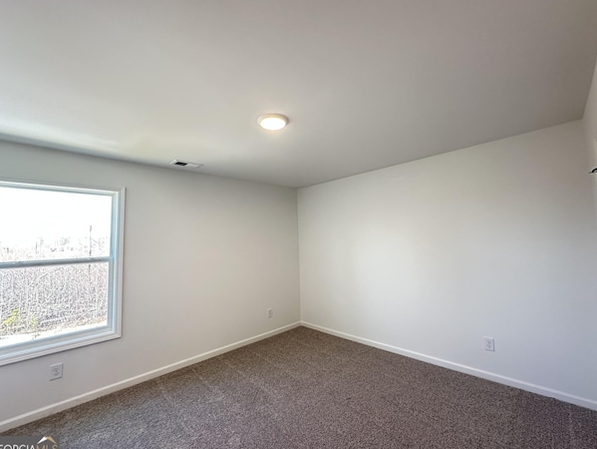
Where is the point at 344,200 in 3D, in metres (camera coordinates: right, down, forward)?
(0.73, -0.38, 4.15)

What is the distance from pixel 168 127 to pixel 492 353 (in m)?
3.81

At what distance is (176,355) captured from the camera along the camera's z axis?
337 centimetres

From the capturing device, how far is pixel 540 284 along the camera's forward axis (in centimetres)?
242

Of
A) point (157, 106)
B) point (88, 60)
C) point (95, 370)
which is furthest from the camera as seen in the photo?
point (95, 370)

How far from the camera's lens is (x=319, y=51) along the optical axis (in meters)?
1.40

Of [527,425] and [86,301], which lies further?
[86,301]

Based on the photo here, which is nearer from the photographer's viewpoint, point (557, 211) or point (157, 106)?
point (157, 106)

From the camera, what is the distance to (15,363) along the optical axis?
242cm

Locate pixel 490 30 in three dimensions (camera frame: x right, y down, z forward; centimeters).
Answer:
(95, -95, 126)

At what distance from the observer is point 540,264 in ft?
7.95

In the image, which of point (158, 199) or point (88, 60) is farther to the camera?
point (158, 199)

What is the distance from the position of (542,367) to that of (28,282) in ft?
15.9

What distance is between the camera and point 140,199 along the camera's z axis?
319 centimetres

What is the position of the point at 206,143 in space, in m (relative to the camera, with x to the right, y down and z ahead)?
(-0.90, -0.80, 2.64)

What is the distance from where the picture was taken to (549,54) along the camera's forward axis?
1.43m

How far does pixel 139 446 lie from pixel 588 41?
3.87m

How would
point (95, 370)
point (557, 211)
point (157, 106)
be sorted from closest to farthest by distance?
point (157, 106) → point (557, 211) → point (95, 370)

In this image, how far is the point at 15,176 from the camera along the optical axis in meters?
2.49

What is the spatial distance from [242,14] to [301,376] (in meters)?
3.21

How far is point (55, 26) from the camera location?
1.23m

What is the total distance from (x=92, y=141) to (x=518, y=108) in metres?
3.69

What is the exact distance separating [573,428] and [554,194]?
6.21 ft
